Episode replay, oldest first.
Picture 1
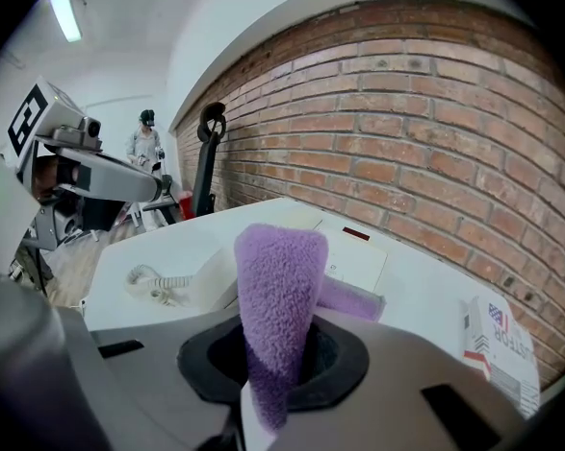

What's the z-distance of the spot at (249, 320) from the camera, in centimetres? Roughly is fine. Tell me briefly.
6 cm, roughly.
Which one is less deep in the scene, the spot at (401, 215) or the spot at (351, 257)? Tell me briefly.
Should be the spot at (351, 257).
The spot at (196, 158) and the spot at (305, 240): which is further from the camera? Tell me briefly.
The spot at (196, 158), I'd say.
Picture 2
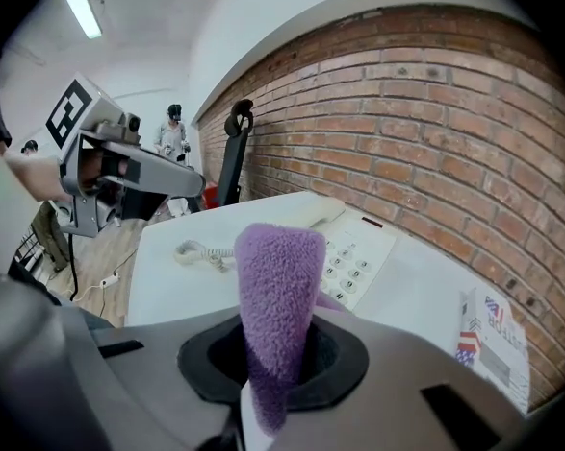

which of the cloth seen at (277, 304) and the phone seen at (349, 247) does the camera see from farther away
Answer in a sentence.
I think the phone.
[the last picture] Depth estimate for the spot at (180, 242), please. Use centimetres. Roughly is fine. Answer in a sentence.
It's roughly 26 cm from the lens.
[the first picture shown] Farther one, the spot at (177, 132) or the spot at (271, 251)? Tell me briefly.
The spot at (177, 132).
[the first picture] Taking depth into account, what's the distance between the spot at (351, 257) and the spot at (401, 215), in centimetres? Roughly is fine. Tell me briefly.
Somewhere around 27 cm.
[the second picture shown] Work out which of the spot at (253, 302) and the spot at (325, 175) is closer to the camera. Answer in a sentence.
That would be the spot at (253, 302).
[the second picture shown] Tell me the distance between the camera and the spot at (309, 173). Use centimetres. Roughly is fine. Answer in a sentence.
I'd estimate 60 cm.
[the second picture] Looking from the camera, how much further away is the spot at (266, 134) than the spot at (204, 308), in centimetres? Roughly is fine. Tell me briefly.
Something like 59 cm.
